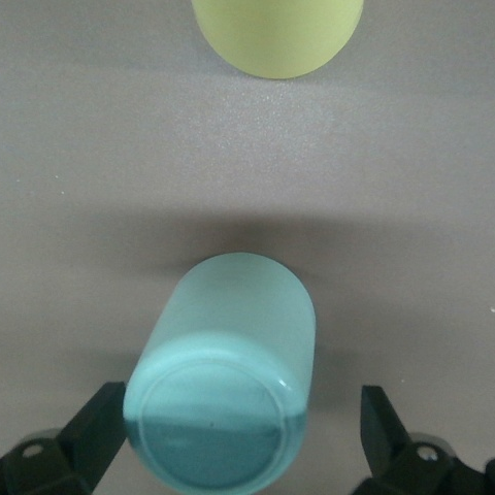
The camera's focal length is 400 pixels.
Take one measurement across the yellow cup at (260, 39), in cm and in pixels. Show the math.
Actual span ≈ 6.1 cm
Opposite edges: (205, 39), (349, 39)
Apparent span = 349 - 205 = 144 px
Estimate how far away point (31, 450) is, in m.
0.105
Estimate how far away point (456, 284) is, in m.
0.194
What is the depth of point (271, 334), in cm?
13.0
